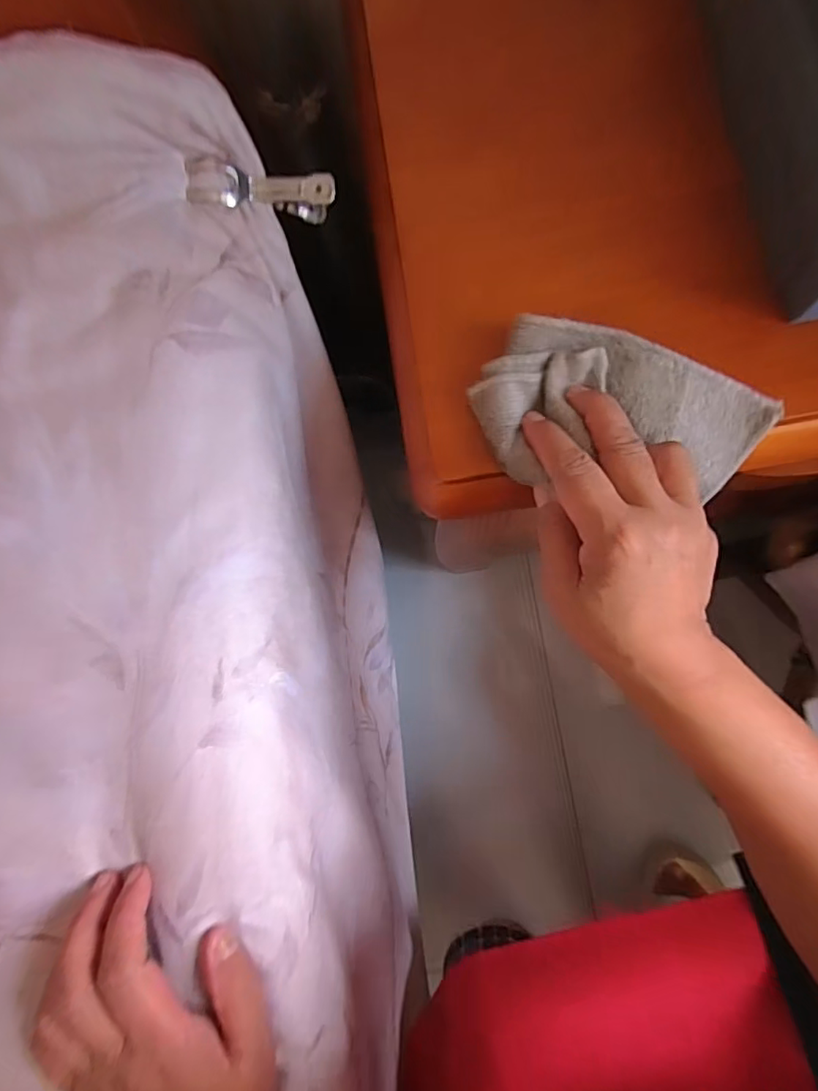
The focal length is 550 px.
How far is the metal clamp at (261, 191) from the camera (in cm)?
32.4
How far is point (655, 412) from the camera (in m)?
0.266
